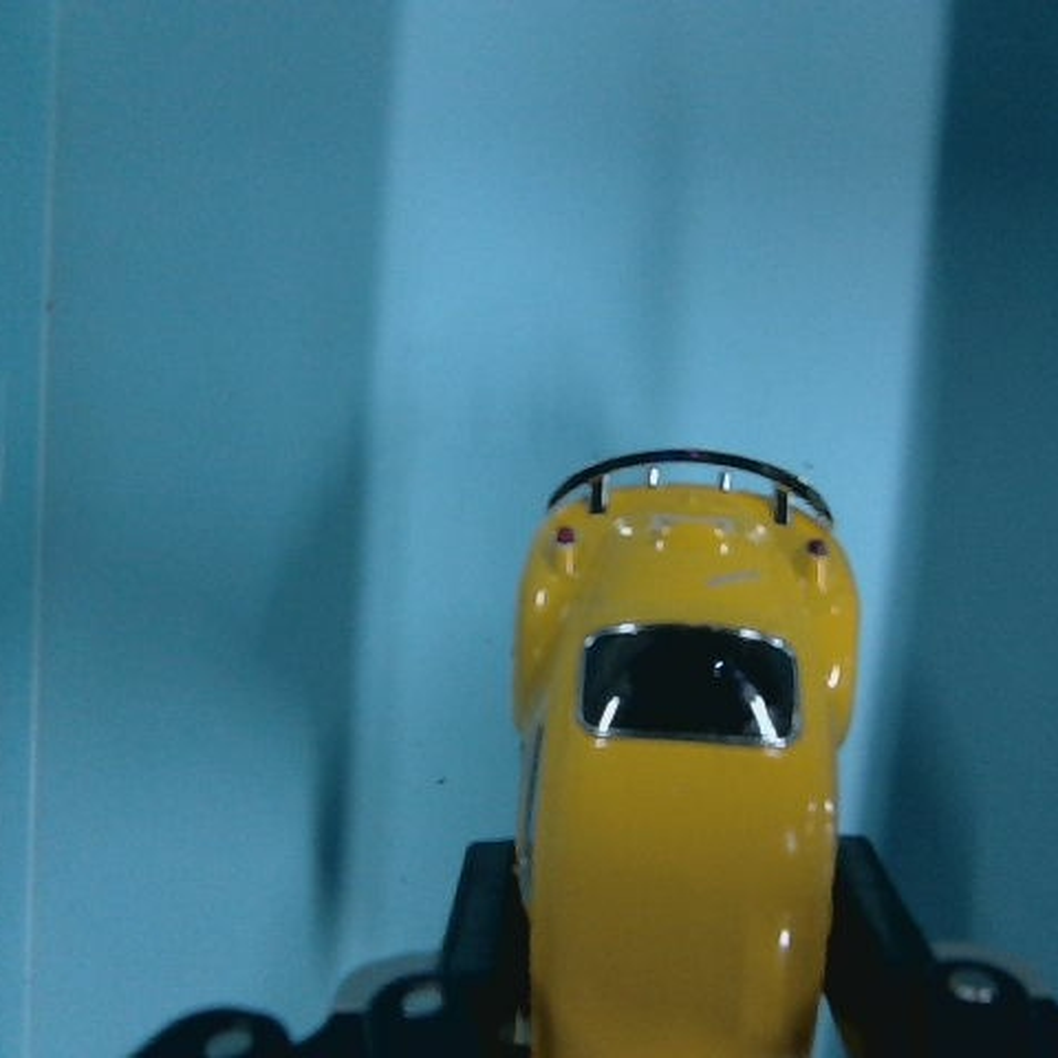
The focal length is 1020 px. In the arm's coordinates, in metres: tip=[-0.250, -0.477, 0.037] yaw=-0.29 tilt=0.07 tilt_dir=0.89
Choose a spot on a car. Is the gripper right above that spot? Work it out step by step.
Car: at (688, 611)
Spot straight below the gripper: (664, 900)
Offset right in the picture ~ 0.001 m
Offset up in the picture ~ 0.049 m
Picture right, in the arm's axes = (cos(yaw), sin(yaw)) = (cos(-0.29), sin(-0.29)) = (0.958, -0.286)
Picture up, in the arm's axes = (-sin(yaw), cos(yaw)) = (0.286, 0.958)
Move = offset right * picture right + offset up * picture up = 0.001 * (0.958, -0.286) + 0.049 * (0.286, 0.958) = (0.015, 0.047) m
New position = tip + move = (-0.250, -0.477) + (0.015, 0.047) = (-0.235, -0.430) m
Length of the move = sqrt(0.015**2 + 0.047**2) = 0.049 m
Lined up (within 0.02 m)? 0.049 >= 0.02, so no
